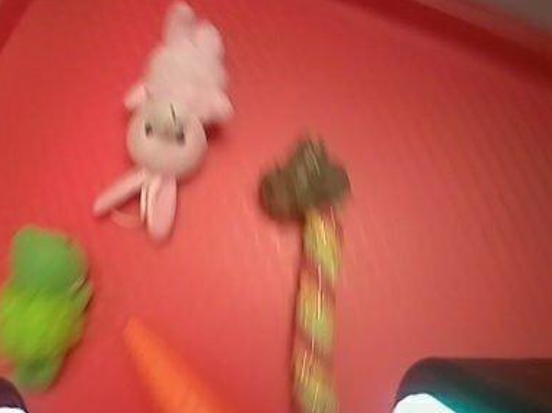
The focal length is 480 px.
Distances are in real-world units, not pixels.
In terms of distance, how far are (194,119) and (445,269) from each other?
5.94 inches

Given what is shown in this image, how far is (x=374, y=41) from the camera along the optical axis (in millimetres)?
292

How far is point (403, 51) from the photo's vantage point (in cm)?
29.1

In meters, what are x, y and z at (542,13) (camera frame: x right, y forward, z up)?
(0.155, 0.296, 0.112)

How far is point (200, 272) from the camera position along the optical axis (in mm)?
249

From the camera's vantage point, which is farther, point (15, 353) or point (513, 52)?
point (513, 52)

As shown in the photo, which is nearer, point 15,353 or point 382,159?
point 15,353

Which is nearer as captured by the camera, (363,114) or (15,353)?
(15,353)

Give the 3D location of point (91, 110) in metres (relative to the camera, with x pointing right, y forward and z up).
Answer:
(-0.107, 0.272, 0.058)

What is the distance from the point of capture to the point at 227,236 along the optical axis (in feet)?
0.837

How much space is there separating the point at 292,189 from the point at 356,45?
0.361ft

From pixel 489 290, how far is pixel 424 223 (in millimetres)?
48

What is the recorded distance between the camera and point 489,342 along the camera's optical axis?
0.828 ft

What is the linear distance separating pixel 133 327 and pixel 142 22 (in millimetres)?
185

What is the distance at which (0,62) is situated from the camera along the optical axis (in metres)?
0.280

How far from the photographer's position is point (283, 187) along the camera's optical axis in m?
0.234

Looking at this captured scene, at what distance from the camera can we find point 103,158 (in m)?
0.264

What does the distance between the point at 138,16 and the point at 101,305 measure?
7.03 inches

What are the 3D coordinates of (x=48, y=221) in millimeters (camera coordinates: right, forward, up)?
(-127, 253, -8)

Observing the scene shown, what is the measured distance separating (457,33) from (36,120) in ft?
0.820

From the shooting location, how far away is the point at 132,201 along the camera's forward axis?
0.256 metres
